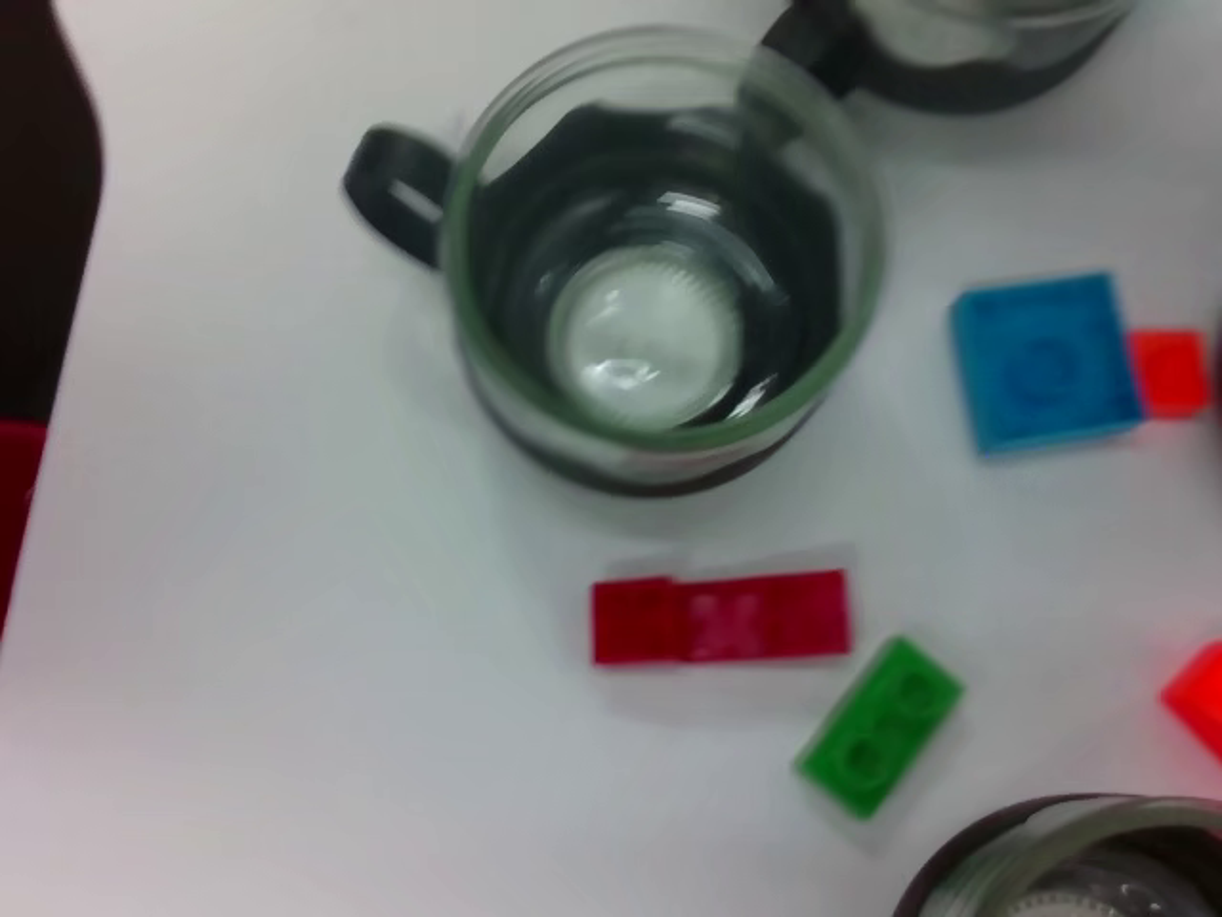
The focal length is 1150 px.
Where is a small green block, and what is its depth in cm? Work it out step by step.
Location: (902, 698)
Opposite edges: (830, 792), (932, 661)
Apparent span = √((932 - 830)² + (792 - 661)²) = 166 px
Real span ≈ 3.2 cm
Depth = focal length × real span / apparent span = 1150 × 3.2 / 166 = 22.2 cm
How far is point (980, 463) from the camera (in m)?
0.24
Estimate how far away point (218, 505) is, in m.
0.24
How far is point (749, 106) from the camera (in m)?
0.21
